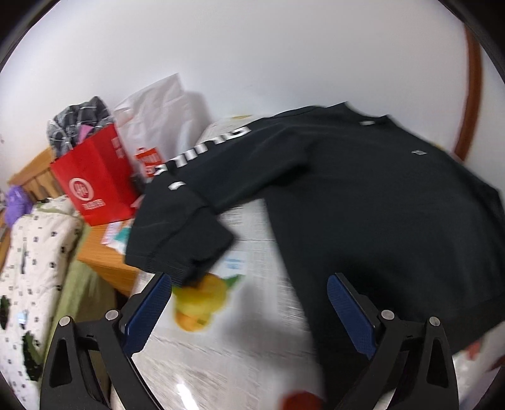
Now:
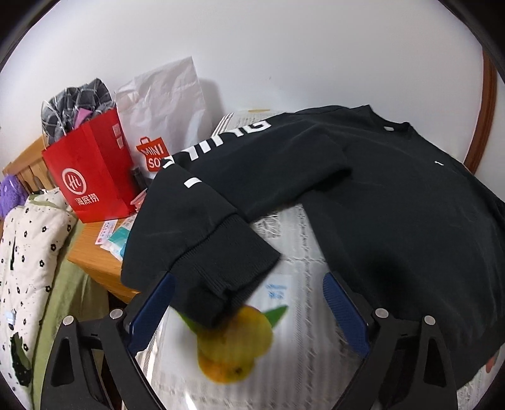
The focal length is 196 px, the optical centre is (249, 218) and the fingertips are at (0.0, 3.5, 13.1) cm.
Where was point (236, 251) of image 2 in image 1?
[203, 234]
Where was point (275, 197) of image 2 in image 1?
[239, 193]
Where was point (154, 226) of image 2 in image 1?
[149, 220]
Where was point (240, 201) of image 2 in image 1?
[213, 198]
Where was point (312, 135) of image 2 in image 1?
[282, 137]
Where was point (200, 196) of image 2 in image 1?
[182, 196]
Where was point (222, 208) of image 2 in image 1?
[196, 203]
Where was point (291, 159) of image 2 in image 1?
[257, 160]
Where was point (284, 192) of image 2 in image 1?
[246, 189]
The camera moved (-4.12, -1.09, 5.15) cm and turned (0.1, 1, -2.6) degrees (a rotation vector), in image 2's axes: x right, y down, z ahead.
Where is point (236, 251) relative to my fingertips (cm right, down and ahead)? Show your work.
Same point in image 1: (203, 234)
Lens distortion: small
With the camera's turn undone = (203, 234) rotated by (-0.1, -1, 2.6) degrees = (199, 232)
Parallax in x = 199 − 236 = -37 px
Pixels from centre = 199 − 249 = -50 px
Depth = (focal length × move right − pixels from centre × move ahead) ÷ parallax = (196 × (-4.12) − (-50) × 5.15) ÷ (-37) = (-807.52 − (-257.5)) ÷ (-37) = -550.02 ÷ (-37) = 14.9 cm
Right of the camera = (x − centre x) × depth ÷ focal length = (236 − 249) × 14.9 ÷ 196 = -1.0 cm
Down from the camera = (y − centre y) × depth ÷ focal length = (251 − 218) × 14.9 ÷ 196 = 2.5 cm
Offset = (right, down, depth) − fingertips = (-1.0, 2.5, 14.9) − (0.0, 3.5, 13.1) = (-1.0, -1.0, 1.8) cm
Would the fingertips close on that exact spot? no
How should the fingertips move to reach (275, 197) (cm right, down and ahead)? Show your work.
Same point in image 1: (239, 193)
Lens distortion: small
With the camera's turn undone = (239, 193) rotated by (-0.1, -1, 2.6) degrees = (237, 193)
Parallax in x = 237 − 275 = -38 px
Pixels from centre = 237 − 249 = -12 px
Depth = (focal length × move right − pixels from centre × move ahead) ÷ parallax = (196 × (-4.12) − (-12) × 5.15) ÷ (-38) = (-807.52 − (-61.8)) ÷ (-38) = -745.72 ÷ (-38) = 19.6 cm
Right of the camera = (x − centre x) × depth ÷ focal length = (275 − 249) × 19.6 ÷ 196 = 2.6 cm
Down from the camera = (y − centre y) × depth ÷ focal length = (197 − 218) × 19.6 ÷ 196 = -2.1 cm
Offset = (right, down, depth) − fingertips = (2.6, -2.1, 19.6) − (0.0, 3.5, 13.1) = (2.6, -5.6, 6.5) cm
Would the fingertips close on that exact spot? no
